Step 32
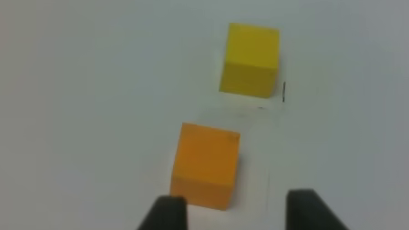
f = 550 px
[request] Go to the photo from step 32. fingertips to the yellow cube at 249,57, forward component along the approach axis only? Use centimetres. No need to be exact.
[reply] 29
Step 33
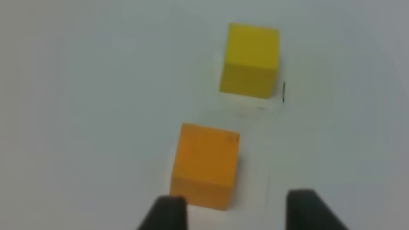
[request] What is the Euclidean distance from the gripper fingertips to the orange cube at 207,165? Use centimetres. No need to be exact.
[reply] 23
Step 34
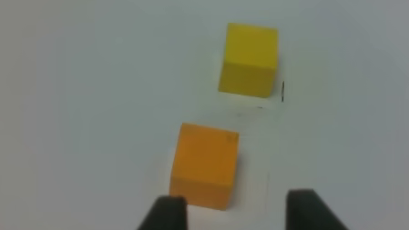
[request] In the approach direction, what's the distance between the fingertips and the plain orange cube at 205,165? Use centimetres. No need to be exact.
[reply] 21
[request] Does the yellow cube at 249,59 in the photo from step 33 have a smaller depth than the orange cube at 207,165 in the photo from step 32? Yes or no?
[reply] No
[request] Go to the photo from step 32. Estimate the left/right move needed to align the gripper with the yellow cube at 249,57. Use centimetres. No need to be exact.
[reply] 3 to the right
